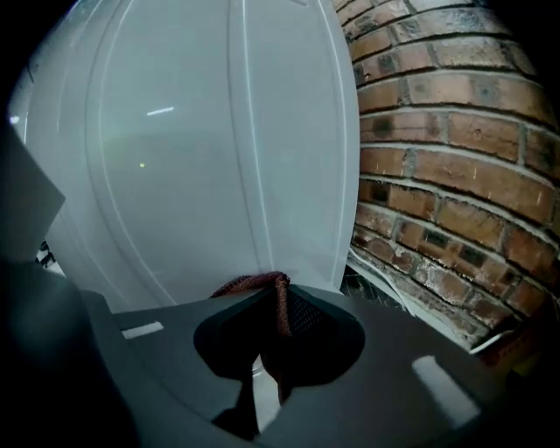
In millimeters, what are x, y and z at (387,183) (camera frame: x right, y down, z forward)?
(193, -68, 203)

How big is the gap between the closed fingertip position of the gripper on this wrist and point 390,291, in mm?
293

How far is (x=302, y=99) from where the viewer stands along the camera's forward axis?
0.230ft

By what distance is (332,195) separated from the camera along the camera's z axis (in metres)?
0.114

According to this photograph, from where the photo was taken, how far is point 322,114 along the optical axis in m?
0.081

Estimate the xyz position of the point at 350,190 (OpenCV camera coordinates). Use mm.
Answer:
(68, -30, 124)

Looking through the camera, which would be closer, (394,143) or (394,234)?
(394,143)

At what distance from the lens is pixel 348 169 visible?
0.370 ft

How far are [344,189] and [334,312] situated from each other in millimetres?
104

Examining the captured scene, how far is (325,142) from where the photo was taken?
0.091 m

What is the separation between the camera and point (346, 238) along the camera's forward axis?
0.153 meters

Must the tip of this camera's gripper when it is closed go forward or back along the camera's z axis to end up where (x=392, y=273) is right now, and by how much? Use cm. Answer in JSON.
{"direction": "forward", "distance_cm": 12.0}

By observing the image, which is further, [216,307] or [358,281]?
[358,281]

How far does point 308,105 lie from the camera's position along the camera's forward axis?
0.242 ft

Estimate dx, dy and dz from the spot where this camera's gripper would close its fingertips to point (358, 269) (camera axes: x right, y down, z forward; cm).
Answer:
(20.1, 7.4, 19.6)

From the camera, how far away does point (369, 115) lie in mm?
184

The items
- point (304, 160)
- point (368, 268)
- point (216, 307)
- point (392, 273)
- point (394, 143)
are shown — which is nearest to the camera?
point (216, 307)

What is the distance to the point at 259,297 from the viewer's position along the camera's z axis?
8.5 cm

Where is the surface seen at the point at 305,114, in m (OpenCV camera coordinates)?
(0.016, -0.072, 0.075)

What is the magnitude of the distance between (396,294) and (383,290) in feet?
0.104

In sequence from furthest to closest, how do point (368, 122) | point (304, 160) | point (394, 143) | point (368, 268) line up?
point (368, 268)
point (368, 122)
point (394, 143)
point (304, 160)

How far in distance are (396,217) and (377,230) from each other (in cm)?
5.3

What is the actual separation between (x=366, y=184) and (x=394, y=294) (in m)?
0.250

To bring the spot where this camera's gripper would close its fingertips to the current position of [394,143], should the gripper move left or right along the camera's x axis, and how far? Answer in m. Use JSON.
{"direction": "right", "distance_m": 0.198}

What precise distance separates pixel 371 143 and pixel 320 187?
211 mm

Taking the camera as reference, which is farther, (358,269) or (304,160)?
(358,269)

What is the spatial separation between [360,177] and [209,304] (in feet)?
1.026
